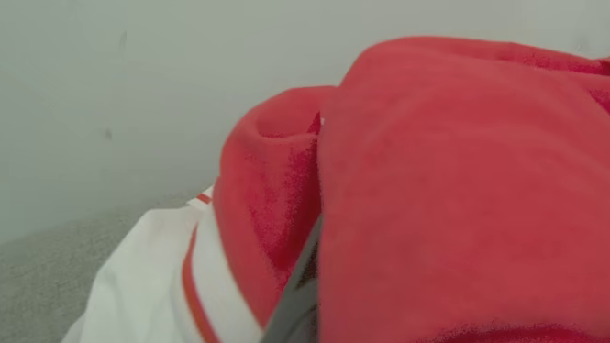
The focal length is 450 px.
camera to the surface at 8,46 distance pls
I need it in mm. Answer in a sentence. Seen from the camera, the surface at 8,46 lies at a depth of 372 millimeters.
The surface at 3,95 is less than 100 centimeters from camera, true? yes
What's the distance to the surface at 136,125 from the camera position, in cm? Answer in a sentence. Measured from the camera, the surface at 136,125 is 45.1 centimeters away.
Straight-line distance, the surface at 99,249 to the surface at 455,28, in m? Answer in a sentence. Measured in 3D, the distance from the surface at 99,249 to the surface at 455,28 is 0.481 meters.
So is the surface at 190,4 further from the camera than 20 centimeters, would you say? yes
